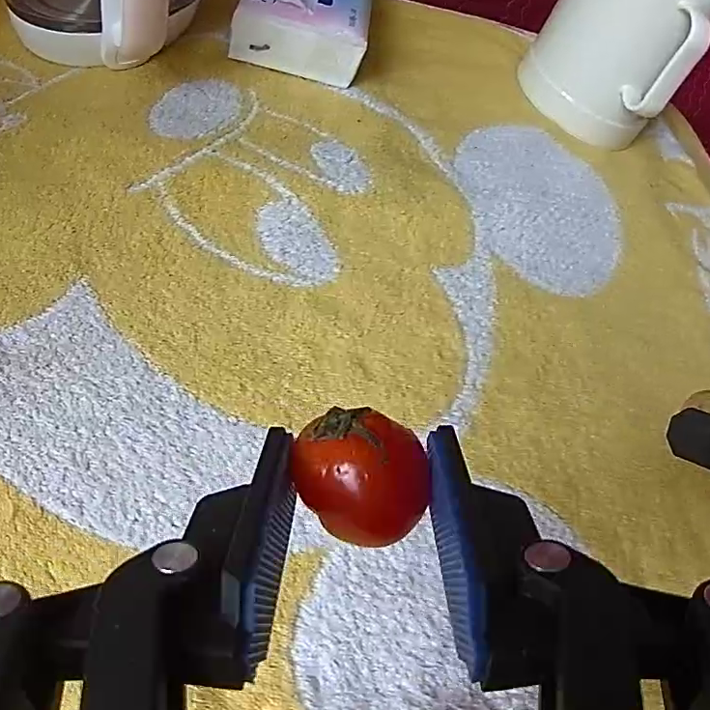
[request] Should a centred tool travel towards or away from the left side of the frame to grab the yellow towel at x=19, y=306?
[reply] Towards.
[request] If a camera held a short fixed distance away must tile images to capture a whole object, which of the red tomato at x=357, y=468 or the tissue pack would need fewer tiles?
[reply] The red tomato.
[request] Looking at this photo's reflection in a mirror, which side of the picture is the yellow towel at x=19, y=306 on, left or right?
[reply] Right.
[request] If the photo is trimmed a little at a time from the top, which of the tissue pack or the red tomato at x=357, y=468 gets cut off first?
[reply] The tissue pack.
